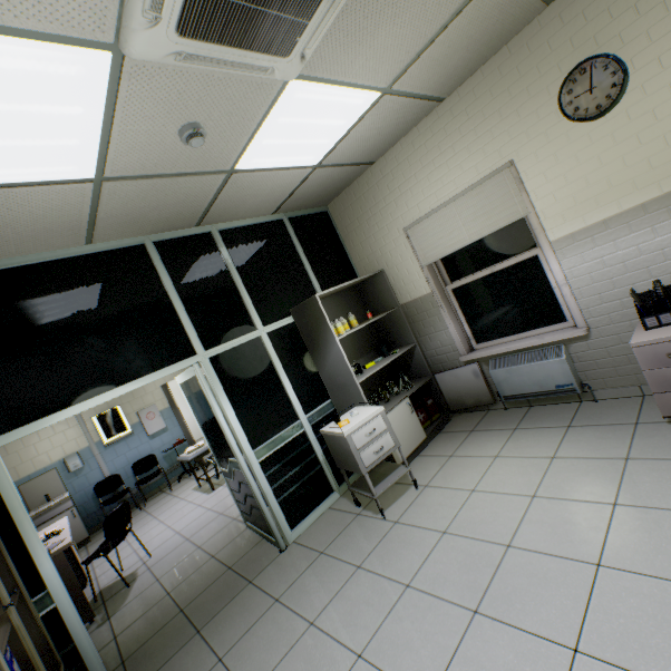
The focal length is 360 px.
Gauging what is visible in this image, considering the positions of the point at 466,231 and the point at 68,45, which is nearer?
the point at 68,45

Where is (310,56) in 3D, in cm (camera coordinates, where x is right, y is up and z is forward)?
(-15, 162, 204)

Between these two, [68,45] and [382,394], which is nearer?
[68,45]

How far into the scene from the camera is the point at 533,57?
9.57 ft

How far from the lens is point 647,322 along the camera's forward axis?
2765 millimetres

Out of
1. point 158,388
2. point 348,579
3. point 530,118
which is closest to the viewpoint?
point 348,579

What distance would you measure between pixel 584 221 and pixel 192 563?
17.3 feet

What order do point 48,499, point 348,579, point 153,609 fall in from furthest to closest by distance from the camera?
point 48,499 > point 153,609 > point 348,579

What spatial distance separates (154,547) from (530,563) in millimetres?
4892

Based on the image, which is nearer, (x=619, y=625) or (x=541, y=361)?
(x=619, y=625)

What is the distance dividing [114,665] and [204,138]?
4.15 metres

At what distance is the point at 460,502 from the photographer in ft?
9.74

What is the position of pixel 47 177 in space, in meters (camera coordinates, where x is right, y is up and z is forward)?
(-1.72, 0.94, 2.09)

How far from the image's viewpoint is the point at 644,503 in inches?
86.2

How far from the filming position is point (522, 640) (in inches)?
69.8

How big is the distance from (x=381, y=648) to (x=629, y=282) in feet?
10.8

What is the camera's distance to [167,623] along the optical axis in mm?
3185

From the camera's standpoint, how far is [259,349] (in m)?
3.86

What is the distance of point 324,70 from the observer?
2.28 metres

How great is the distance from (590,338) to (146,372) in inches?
161

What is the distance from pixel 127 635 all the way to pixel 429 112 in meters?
5.74

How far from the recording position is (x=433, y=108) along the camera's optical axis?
3.53 m

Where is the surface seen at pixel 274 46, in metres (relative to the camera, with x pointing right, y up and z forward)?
(-0.32, 1.51, 1.82)
